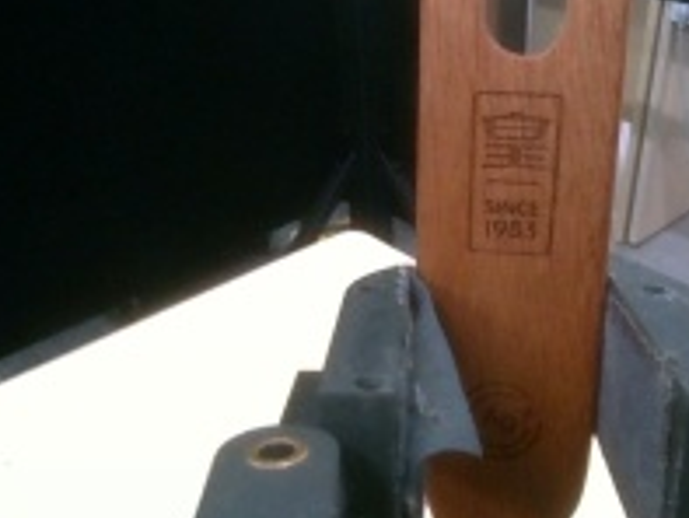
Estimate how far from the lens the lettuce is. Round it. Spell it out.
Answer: no lettuce visible
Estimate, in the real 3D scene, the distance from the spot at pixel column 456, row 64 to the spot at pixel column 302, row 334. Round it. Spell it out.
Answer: fifty-nine centimetres
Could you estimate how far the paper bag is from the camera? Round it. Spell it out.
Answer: paper bag not visible
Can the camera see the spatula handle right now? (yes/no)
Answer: yes
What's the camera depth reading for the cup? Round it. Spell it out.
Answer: not in the image
